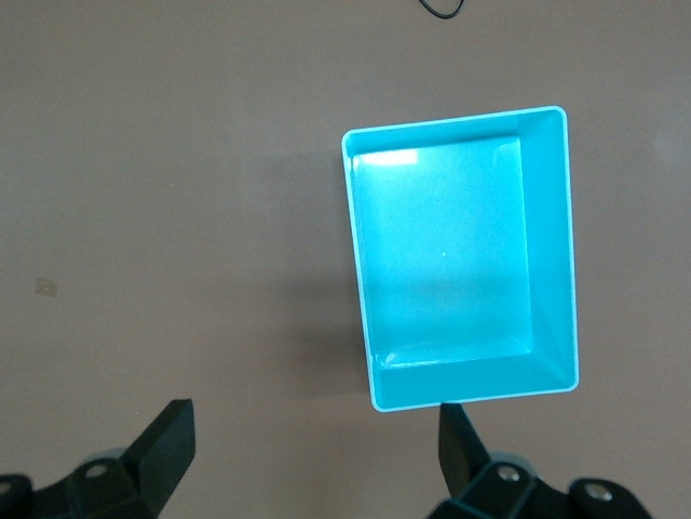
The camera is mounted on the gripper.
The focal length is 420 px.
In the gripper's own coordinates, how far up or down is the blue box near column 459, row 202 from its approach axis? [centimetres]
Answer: Shift 9.1cm up.
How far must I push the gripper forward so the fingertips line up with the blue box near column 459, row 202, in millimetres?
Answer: Roughly 398mm.
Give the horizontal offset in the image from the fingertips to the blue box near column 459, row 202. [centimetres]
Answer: 16.1cm right, roughly.
